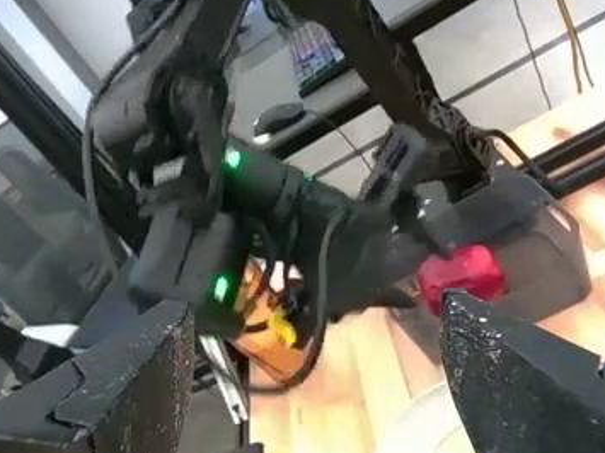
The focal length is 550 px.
point (507, 55) distance to camera (m):
2.81
distance from camera to point (109, 217) (m):
0.62
nearest to cam (point (92, 324)|point (403, 358)):
point (403, 358)
point (36, 230) to point (507, 55) straight line (m):
2.33
